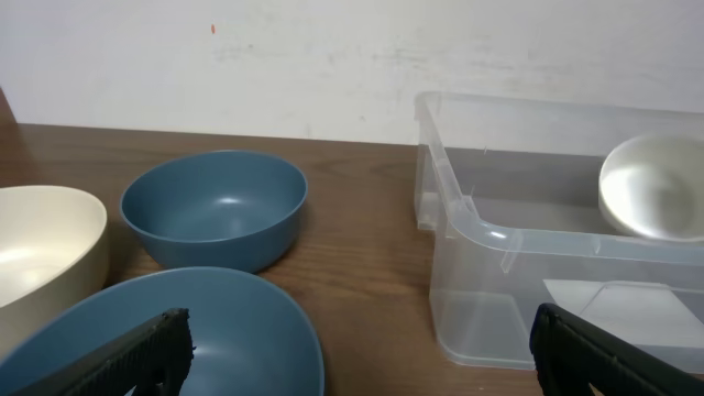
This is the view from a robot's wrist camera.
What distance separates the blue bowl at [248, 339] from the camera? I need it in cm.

25.7 cm

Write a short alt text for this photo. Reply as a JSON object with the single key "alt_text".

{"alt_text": "Blue and cream bowls on a brown wooden table beside a clear plastic bin, seen from between two black gripper fingers"}

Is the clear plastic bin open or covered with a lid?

The clear plastic bin is open, with no lid on top.

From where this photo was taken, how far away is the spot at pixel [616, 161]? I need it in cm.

35.8 cm

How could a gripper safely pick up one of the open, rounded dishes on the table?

Pinch its rim with one finger inside and one outside, then lift it straight up.

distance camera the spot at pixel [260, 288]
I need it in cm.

25.3 cm

